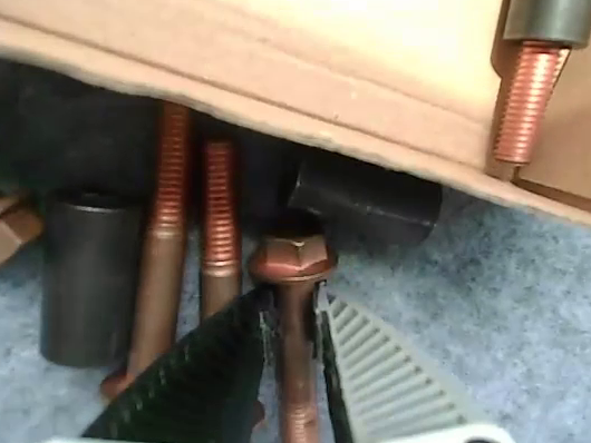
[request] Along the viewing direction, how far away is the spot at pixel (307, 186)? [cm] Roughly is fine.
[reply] 11cm
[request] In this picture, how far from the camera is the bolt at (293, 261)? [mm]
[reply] 114mm
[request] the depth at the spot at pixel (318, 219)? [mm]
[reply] 129mm
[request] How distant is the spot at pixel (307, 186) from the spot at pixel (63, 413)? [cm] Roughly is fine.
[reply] 9cm
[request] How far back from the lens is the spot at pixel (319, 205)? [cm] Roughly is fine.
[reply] 12cm
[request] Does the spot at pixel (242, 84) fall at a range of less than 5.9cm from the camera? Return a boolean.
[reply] false
